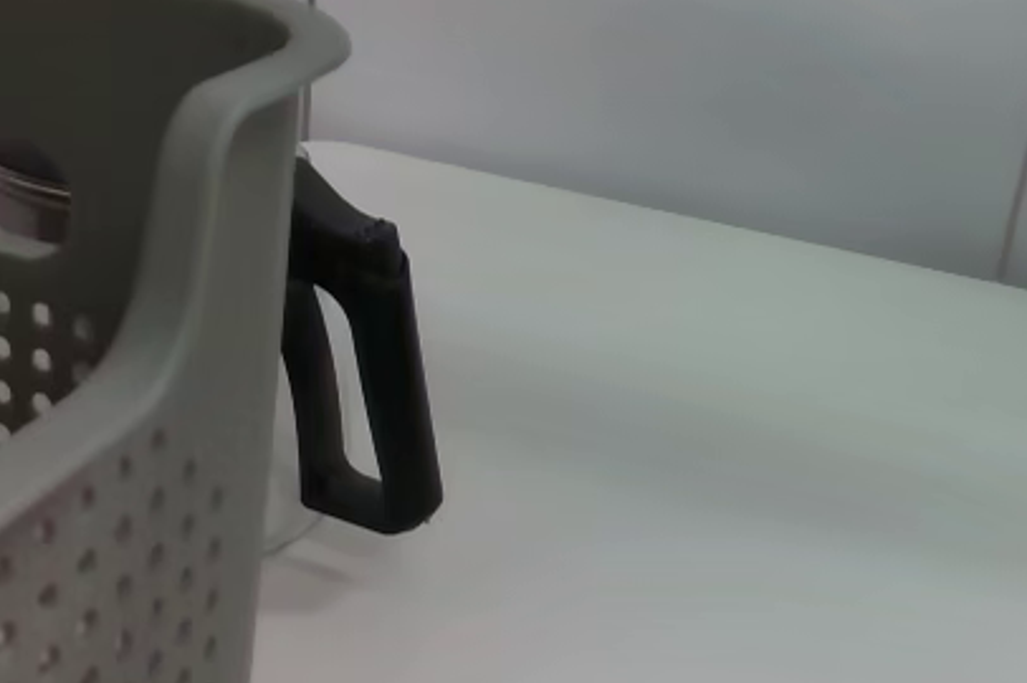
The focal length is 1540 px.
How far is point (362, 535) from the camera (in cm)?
48.8
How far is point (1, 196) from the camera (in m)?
0.410
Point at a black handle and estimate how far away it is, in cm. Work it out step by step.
Position in the image: (345, 251)
Endpoints: (329, 187), (377, 530)
Span in pixels = √((377 − 329)² + (530 − 187)²) = 346 px
Real span ≈ 10.0 cm
Distance = focal length × real span / span in pixels = 1540 × 10.0 / 346 = 44.5 cm
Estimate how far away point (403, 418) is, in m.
0.436
